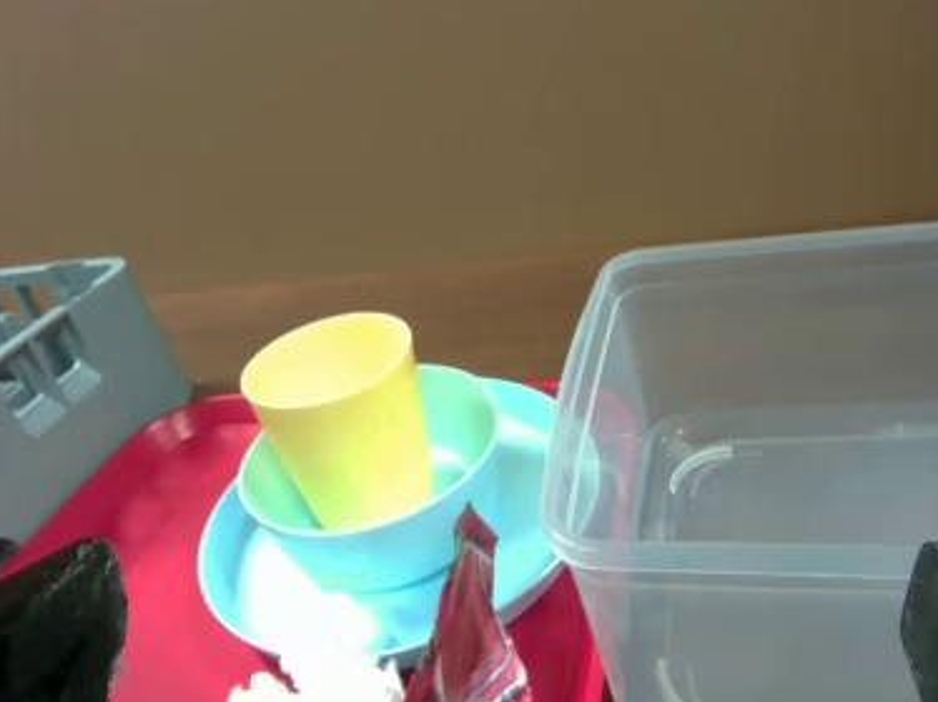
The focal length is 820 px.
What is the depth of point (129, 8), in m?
0.607
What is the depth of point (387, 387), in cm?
32.7
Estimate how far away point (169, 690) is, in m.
0.319
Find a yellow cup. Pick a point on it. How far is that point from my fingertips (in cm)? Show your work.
Where the fingertips would meet: at (512, 579), depth ≈ 9.5 cm
Yellow cup: at (339, 442), depth ≈ 32.7 cm
Ahead = object depth − fingertip depth = 32.7 − 9.5 = 23.2 cm
Right of the fingertips ≈ -7.0 cm
Down from the fingertips ≈ 3.0 cm
Distance = √(ahead² + right² + down²) = √(23.2² + (-7.0)² + 3.0²) = 24.4 cm
